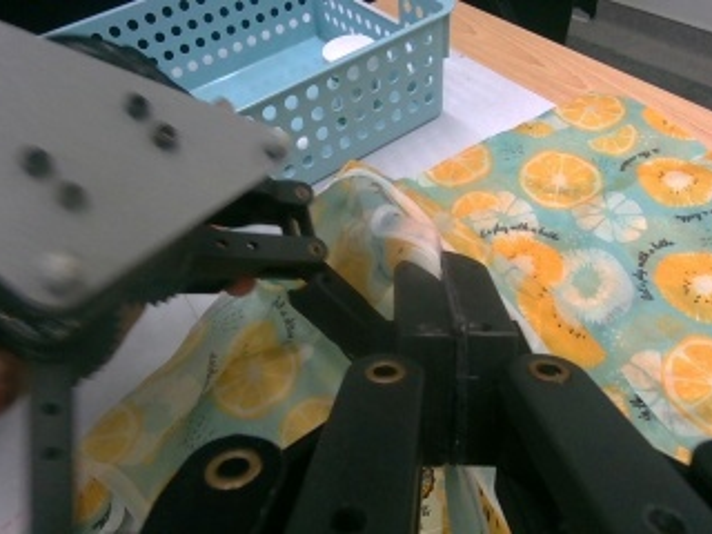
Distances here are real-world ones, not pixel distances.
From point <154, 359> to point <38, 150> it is 22 cm.
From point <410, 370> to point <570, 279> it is 20 cm.
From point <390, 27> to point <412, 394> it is 37 cm.
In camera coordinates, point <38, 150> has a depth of 8 cm.
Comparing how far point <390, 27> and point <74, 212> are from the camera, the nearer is point <74, 212>.
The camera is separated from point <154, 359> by 28 cm.
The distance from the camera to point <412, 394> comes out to 8 cm.
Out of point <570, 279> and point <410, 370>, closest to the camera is point <410, 370>.
